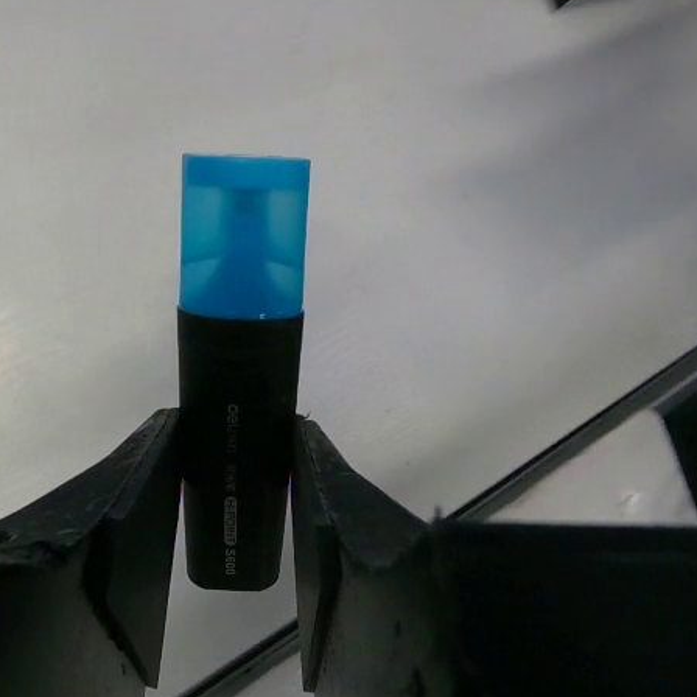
<question>What's the minimum gripper opening that fits around the marker seen at (245, 215)? Answer in cm.</question>
<answer>2.6 cm</answer>
<question>Give the depth of the marker seen at (245, 215) relative to the camera. Answer in cm.</question>
<answer>12.4 cm</answer>
<question>How far does the marker seen at (245, 215) extend at its longest? Answer in cm.</question>
<answer>10.0 cm</answer>
